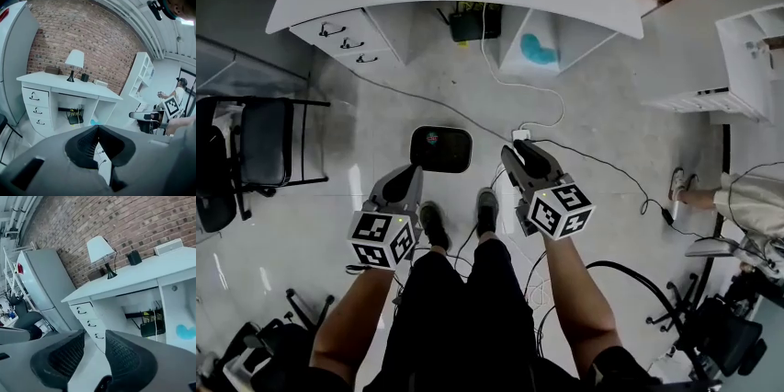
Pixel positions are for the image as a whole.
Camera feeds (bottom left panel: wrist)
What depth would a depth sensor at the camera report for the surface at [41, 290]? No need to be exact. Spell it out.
nine hundred seventy millimetres
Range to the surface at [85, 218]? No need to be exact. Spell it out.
eight hundred sixty-nine millimetres
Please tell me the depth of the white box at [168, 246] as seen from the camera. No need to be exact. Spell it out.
five hundred eighty-four millimetres
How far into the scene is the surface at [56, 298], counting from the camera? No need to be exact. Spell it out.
one thousand one hundred twelve millimetres
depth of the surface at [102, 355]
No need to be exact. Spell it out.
nine hundred six millimetres
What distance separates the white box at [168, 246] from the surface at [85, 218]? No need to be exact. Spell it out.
nine hundred eighty-eight millimetres
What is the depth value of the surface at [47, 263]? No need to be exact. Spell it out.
one thousand eighty-six millimetres
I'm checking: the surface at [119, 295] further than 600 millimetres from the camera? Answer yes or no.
yes
